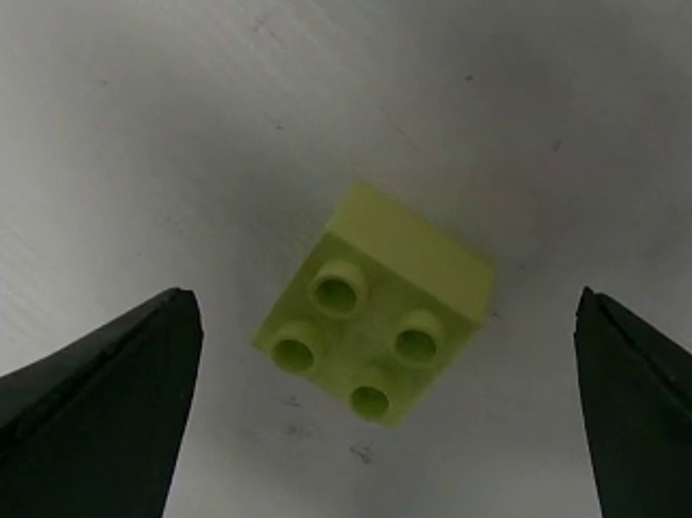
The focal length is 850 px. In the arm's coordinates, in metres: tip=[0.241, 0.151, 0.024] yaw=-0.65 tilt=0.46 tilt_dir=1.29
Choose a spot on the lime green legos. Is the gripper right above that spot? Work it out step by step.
Lime green legos: pixel (379, 323)
Where the gripper would land: (386, 310)
Gap right in the picture: about 0.000 m
Gap up in the picture: about 0.000 m
Picture right, in the arm's axes = (cos(yaw), sin(yaw)) = (cos(-0.65), sin(-0.65)) = (0.796, -0.605)
Picture up, in the arm's axes = (-sin(yaw), cos(yaw)) = (0.605, 0.796)
Move = gap right * picture right + gap up * picture up = 0.000 * (0.796, -0.605) + 0.000 * (0.605, 0.796) = (0.000, 0.000) m
New position = tip + move = (0.241, 0.151) + (0.000, 0.000) = (0.241, 0.151) m
Distance to move = sqrt(0.000^2 + 0.000^2) = 0.000 m
Lined up (within 0.02 m)? 0.000 < 0.02, so yes
